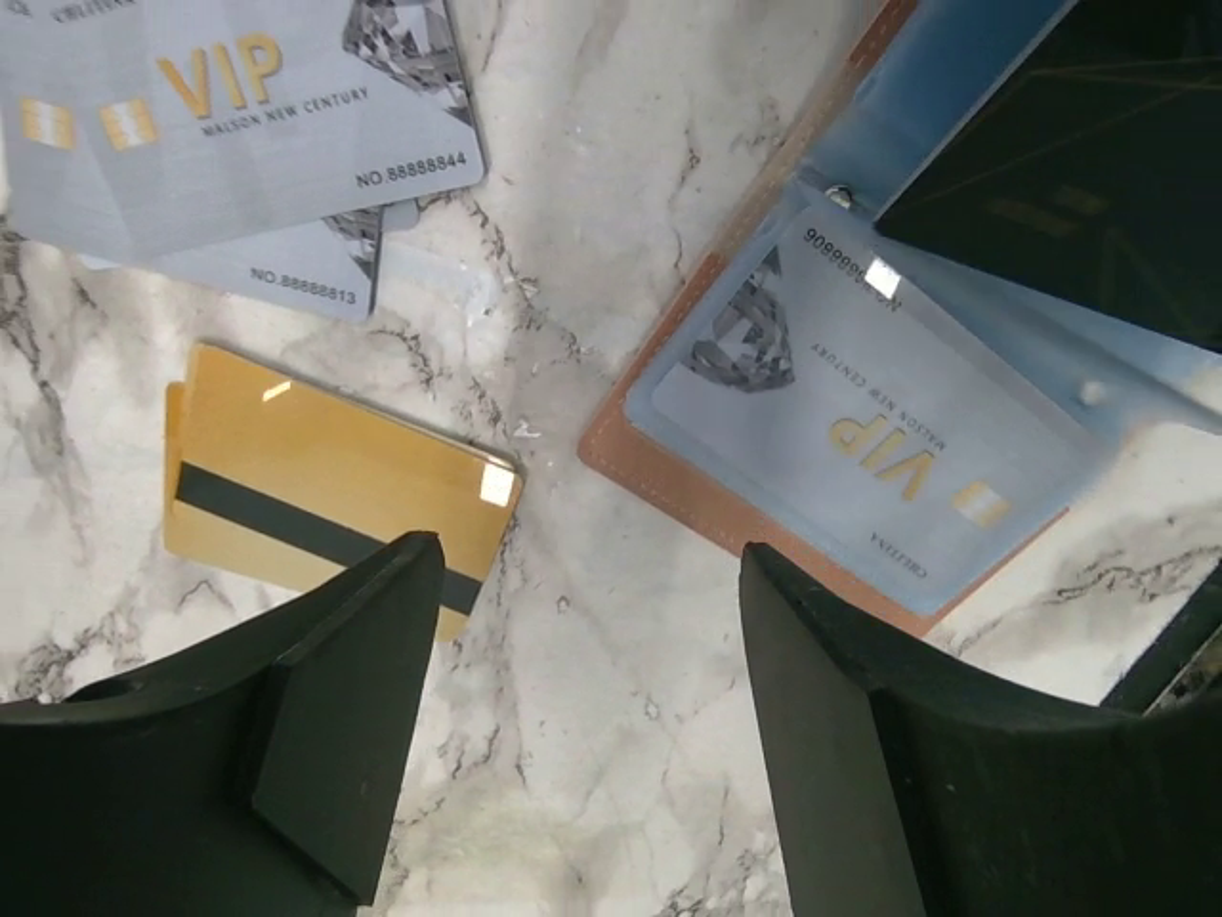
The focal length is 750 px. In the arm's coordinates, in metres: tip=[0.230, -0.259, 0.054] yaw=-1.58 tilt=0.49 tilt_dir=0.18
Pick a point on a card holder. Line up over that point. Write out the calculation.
Card holder: at (697, 488)
Spot straight below the gripper: (608, 475)
Offset right in the image ≈ 0.022 m
Offset up in the image ≈ -0.003 m
Image right, in the arm's axes = (cos(yaw), sin(yaw)) = (cos(-1.58), sin(-1.58)) = (-0.009, -1.000)
Image up, in the arm's axes = (-sin(yaw), cos(yaw)) = (1.000, -0.009)
Move = offset right * image right + offset up * image up = 0.022 * (-0.009, -1.000) + (-0.003) * (1.000, -0.009) = (-0.003, -0.022) m
Goal = tip + move = (0.230, -0.259) + (-0.003, -0.022) = (0.227, -0.281) m
Length of the move = sqrt((-0.003)^2 + (-0.022)^2) = 0.022 m
Lined up already (within 0.02 m)? 0.022 >= 0.02, so no
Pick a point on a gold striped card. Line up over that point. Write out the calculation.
Gold striped card: at (327, 488)
Spot straight below the gripper: (608, 475)
Offset right in the image ≈ -0.074 m
Offset up in the image ≈ -0.005 m
Image right, in the arm's axes = (cos(yaw), sin(yaw)) = (cos(-1.58), sin(-1.58)) = (-0.009, -1.000)
Image up, in the arm's axes = (-sin(yaw), cos(yaw)) = (1.000, -0.009)
Move = offset right * image right + offset up * image up = -0.074 * (-0.009, -1.000) + (-0.005) * (1.000, -0.009) = (-0.004, 0.074) m
Goal = tip + move = (0.230, -0.259) + (-0.004, 0.074) = (0.226, -0.185) m
Length of the move = sqrt((-0.004)^2 + 0.074^2) = 0.074 m
Lined up already (within 0.02 m)? 0.074 >= 0.02, so no
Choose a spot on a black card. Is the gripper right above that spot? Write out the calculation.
Black card: at (1089, 155)
Spot straight below the gripper: (608, 475)
Offset right in the image ≈ 0.075 m
Offset up in the image ≈ 0.075 m
Image right, in the arm's axes = (cos(yaw), sin(yaw)) = (cos(-1.58), sin(-1.58)) = (-0.009, -1.000)
Image up, in the arm's axes = (-sin(yaw), cos(yaw)) = (1.000, -0.009)
Move = offset right * image right + offset up * image up = 0.075 * (-0.009, -1.000) + 0.075 * (1.000, -0.009) = (0.074, -0.076) m
Goal = tip + move = (0.230, -0.259) + (0.074, -0.076) = (0.304, -0.335) m
Length of the move = sqrt(0.074^2 + (-0.076)^2) = 0.106 m
Lined up (within 0.02 m)? 0.106 >= 0.02, so no
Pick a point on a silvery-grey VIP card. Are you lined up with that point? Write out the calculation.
Silvery-grey VIP card: at (898, 430)
Spot straight below the gripper: (608, 475)
Offset right in the image ≈ 0.066 m
Offset up in the image ≈ 0.019 m
Image right, in the arm's axes = (cos(yaw), sin(yaw)) = (cos(-1.58), sin(-1.58)) = (-0.009, -1.000)
Image up, in the arm's axes = (-sin(yaw), cos(yaw)) = (1.000, -0.009)
Move = offset right * image right + offset up * image up = 0.066 * (-0.009, -1.000) + 0.019 * (1.000, -0.009) = (0.018, -0.066) m
Goal = tip + move = (0.230, -0.259) + (0.018, -0.066) = (0.248, -0.325) m
Length of the move = sqrt(0.018^2 + (-0.066)^2) = 0.068 m
Lined up (within 0.02 m)? 0.068 >= 0.02, so no
